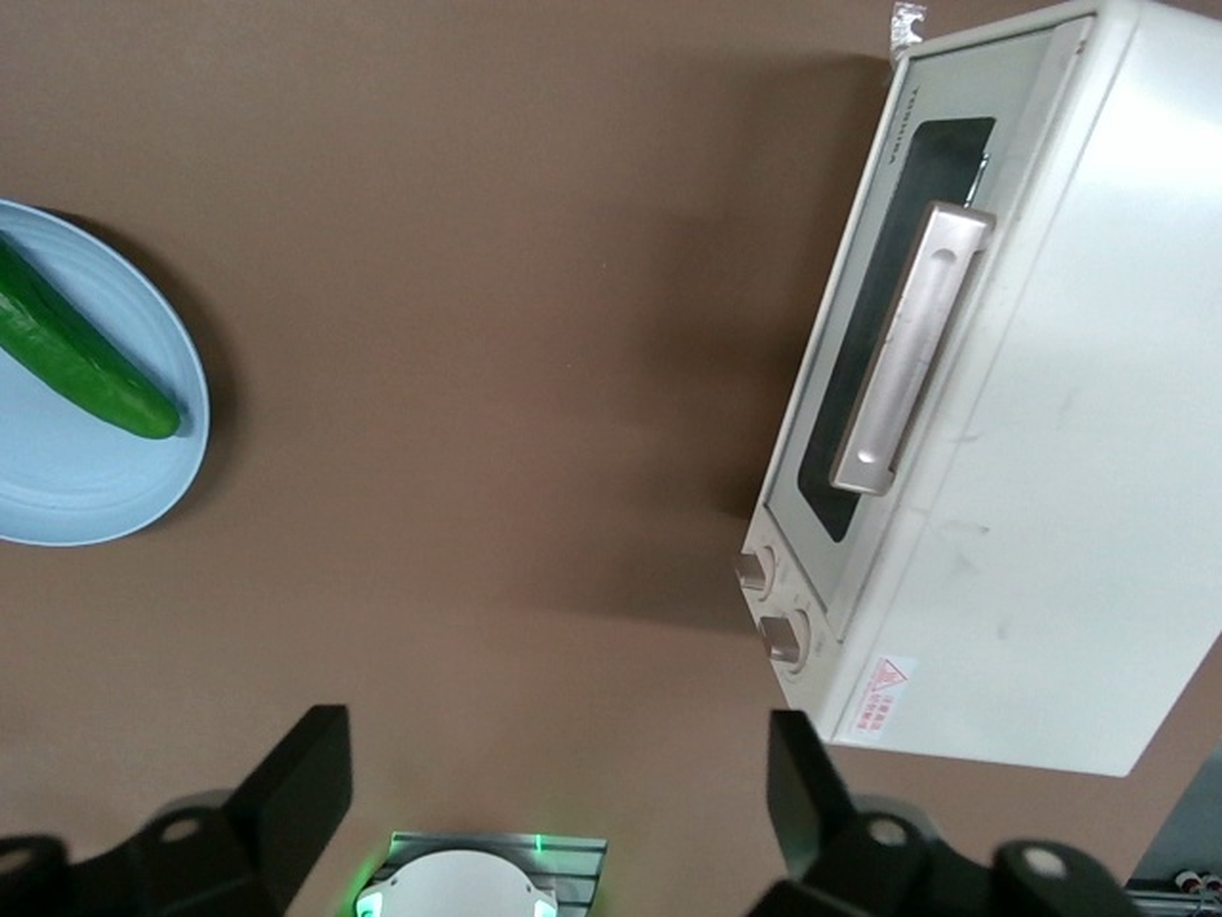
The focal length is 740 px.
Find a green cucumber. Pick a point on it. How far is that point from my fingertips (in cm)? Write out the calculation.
Where the fingertips would meet: at (573, 712), depth: about 15.5 cm
Green cucumber: at (86, 356), depth: about 43.8 cm
Ahead = object depth - fingertip depth = 43.8 - 15.5 = 28.3 cm
Right of the fingertips: about -31.1 cm
Down from the fingertips: about -11.5 cm
Total distance = sqrt(ahead^2 + right^2 + down^2) = sqrt(28.3^2 + (-31.1)^2 + (-11.5)^2) = 43.6 cm
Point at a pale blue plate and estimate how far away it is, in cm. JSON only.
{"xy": [79, 476], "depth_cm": 49.5}
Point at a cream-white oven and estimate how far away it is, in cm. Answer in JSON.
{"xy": [1043, 476], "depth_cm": 33.4}
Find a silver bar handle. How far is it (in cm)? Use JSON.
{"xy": [913, 356], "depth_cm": 32.5}
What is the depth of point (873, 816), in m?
0.099
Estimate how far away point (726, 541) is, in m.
0.576
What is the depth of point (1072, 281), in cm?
29.9
